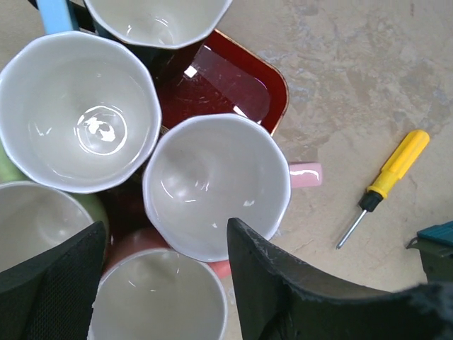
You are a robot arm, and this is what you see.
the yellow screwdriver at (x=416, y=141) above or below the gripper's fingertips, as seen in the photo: above
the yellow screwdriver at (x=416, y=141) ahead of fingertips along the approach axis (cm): 14.2
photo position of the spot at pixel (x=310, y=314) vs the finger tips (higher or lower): lower
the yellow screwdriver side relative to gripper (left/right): right
